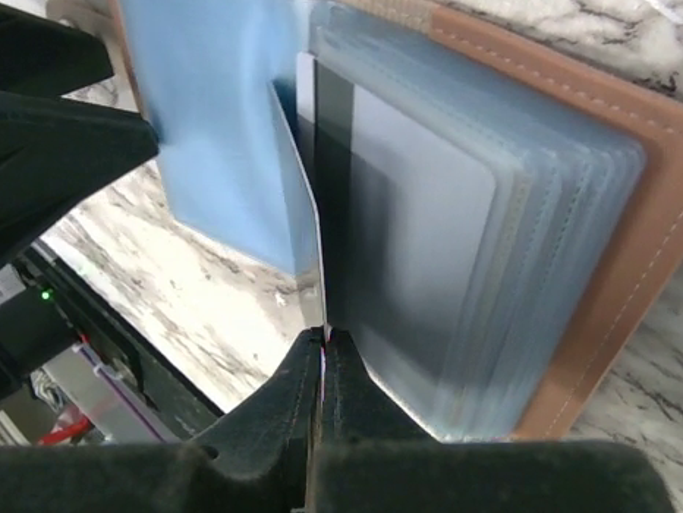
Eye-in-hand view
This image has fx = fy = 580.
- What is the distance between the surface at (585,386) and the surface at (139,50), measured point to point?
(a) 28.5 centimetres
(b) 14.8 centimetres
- b
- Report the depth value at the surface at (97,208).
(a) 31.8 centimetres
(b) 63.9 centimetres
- a
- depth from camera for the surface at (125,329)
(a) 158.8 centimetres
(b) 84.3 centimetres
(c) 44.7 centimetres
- c
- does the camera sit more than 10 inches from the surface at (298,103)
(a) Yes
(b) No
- b
